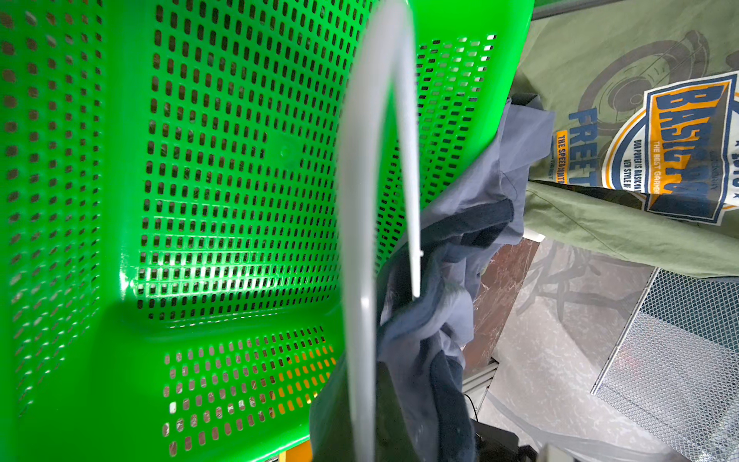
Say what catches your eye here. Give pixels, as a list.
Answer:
- wire hanger (358, 240)

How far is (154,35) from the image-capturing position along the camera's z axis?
0.484 feet

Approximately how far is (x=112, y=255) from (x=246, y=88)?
0.133 metres

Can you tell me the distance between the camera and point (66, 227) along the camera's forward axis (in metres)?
0.122

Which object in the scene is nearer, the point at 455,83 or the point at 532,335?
the point at 455,83

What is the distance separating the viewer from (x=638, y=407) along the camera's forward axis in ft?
1.693

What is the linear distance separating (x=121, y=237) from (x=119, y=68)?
0.305 ft

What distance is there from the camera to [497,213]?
21.0 centimetres

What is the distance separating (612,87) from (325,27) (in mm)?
320

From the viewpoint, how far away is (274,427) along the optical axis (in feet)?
0.596

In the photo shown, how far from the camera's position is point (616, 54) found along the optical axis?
0.275 metres

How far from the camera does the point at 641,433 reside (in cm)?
53.5

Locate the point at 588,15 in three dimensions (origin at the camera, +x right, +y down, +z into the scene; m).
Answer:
(0.225, -0.205, 0.263)

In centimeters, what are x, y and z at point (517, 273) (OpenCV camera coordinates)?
(36.0, 9.8, 62.3)

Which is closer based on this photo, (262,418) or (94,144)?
(94,144)

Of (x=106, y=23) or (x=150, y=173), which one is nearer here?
(x=106, y=23)

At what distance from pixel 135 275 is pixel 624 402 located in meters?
0.822

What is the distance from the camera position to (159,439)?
0.498ft
